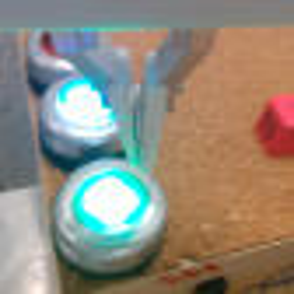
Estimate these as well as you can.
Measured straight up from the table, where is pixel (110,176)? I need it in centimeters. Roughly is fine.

4

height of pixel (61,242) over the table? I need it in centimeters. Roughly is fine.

2

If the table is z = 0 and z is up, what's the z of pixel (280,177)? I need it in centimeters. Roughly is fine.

0

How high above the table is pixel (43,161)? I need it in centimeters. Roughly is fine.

0

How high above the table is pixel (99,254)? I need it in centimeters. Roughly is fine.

3

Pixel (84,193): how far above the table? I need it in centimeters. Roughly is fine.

4

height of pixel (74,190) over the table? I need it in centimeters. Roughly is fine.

3

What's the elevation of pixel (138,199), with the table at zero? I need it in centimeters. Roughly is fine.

4

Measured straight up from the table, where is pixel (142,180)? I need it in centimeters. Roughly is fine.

3

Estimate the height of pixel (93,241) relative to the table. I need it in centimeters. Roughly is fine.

3

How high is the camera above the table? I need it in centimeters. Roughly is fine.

23

